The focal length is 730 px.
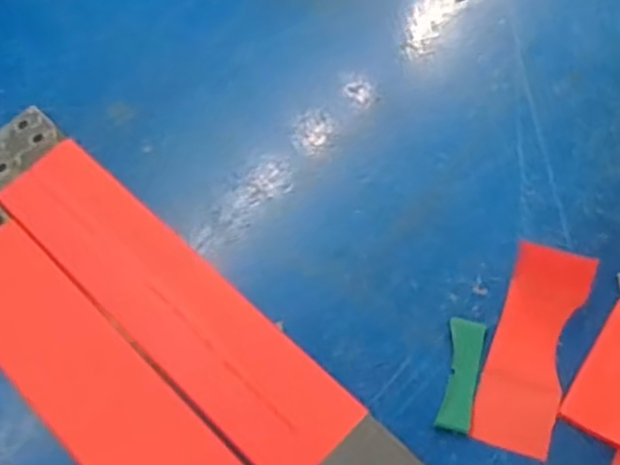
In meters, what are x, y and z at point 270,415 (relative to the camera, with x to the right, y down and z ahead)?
(-0.033, 0.156, 0.623)

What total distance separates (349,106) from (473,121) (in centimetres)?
13.3

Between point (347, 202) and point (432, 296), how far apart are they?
0.135m

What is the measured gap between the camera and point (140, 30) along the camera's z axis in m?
0.893

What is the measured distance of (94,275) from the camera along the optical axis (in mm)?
719

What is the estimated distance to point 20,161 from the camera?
82.0 cm

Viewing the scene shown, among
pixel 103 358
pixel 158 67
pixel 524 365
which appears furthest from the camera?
pixel 158 67

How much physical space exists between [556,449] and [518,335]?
0.335 feet

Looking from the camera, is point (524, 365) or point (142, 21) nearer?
point (524, 365)

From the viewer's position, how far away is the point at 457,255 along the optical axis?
2.221ft

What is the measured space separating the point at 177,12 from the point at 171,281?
35.2 cm

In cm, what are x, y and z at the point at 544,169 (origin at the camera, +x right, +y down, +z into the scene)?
(23.1, -6.2, 70.3)

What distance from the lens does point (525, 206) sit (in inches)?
27.05

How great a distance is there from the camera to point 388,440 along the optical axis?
59.4 cm

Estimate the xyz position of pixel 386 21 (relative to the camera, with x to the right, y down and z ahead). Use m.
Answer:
(0.088, -0.236, 0.834)

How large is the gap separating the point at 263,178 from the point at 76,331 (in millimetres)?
230

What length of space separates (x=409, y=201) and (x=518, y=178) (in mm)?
109

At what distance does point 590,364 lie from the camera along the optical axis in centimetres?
59.5

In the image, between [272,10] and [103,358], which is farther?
[272,10]

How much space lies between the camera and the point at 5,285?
0.728 metres

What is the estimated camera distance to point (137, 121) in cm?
81.9

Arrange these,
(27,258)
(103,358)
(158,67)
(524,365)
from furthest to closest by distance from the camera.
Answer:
(158,67)
(27,258)
(103,358)
(524,365)

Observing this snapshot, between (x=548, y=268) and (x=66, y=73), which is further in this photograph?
(x=66, y=73)
